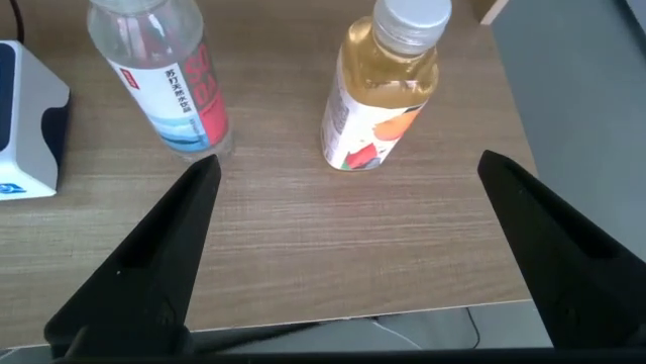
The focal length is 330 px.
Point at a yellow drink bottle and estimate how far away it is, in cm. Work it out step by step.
Position in the image: (384, 91)
Endpoints: (336, 71), (431, 93)
Size in the image = sqrt((431 - 336)^2 + (93 - 71)^2) = 98 px
Actual size ≈ 6.3 cm
Depth = focal length * actual size / size in the image = 330 * 6.3 / 98 = 21.2 cm
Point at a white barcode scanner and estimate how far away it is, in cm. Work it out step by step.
Position in the image: (24, 120)
Endpoints: (35, 57), (35, 197)
Size in the image = 197 - 57 = 140 px
Actual size ≈ 11.5 cm
Depth = focal length * actual size / size in the image = 330 * 11.5 / 140 = 27.1 cm
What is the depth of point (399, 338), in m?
0.98
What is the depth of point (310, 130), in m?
0.34
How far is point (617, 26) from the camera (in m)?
1.59
